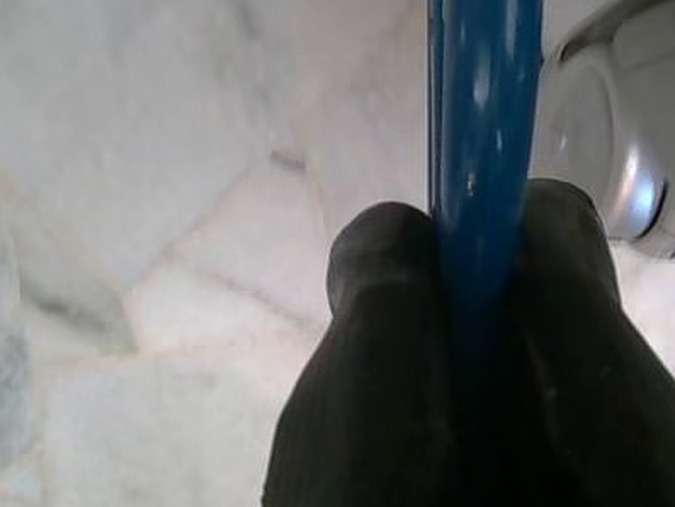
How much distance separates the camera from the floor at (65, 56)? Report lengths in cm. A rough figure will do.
Depth: 61 cm.
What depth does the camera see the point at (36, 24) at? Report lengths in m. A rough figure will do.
It's roughly 0.61 m from the lens.
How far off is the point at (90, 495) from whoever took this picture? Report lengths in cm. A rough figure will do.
Around 73 cm.
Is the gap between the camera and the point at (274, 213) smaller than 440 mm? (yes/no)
No
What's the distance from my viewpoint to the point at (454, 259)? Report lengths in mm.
The point at (454, 259) sits about 70 mm away.
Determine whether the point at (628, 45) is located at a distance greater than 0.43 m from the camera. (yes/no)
No
